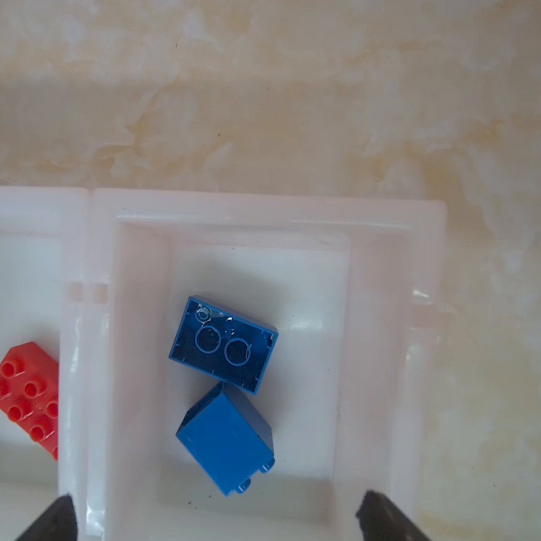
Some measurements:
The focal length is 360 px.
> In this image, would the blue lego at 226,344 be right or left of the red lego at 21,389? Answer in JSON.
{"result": "right"}
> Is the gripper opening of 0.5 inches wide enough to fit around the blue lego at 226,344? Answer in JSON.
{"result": false}
